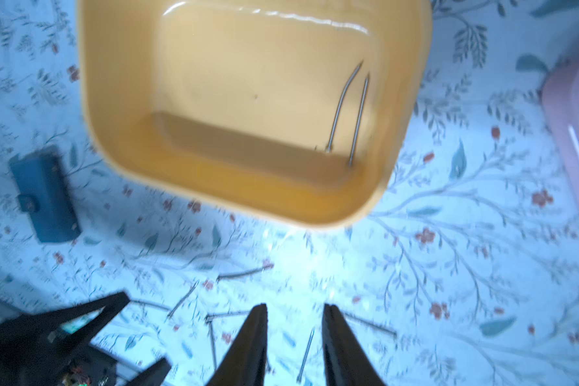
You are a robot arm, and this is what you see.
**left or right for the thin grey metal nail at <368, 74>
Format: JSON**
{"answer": "right"}

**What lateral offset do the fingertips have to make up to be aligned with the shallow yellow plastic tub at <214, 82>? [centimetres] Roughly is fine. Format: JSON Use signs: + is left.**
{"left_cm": 8}

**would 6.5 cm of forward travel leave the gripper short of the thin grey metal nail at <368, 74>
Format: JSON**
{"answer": true}

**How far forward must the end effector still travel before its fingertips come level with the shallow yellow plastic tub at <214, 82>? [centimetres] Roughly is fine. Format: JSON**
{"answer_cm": 17}

